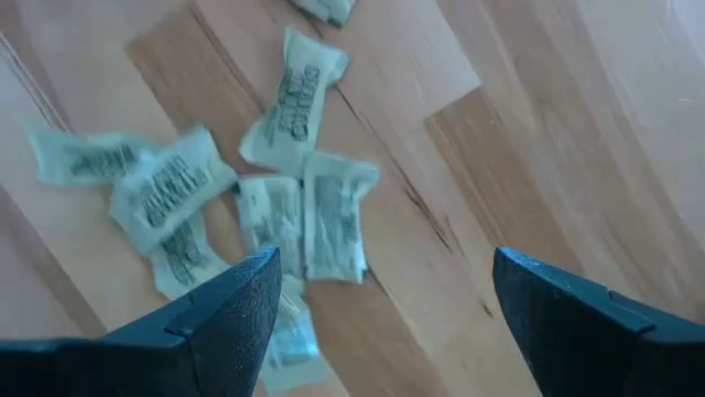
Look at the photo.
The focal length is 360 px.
**To start with the rightmost of the two items in the image, which should the arm pick up, the white packet @ (280,138) or the cream packet @ (174,182)?**
The white packet.

**To check whether a tray fits between them, you run a ruler from the white packet @ (280,138) toward the cream packet @ (174,182). Which way in the picture does it point, right or left?**
Left.

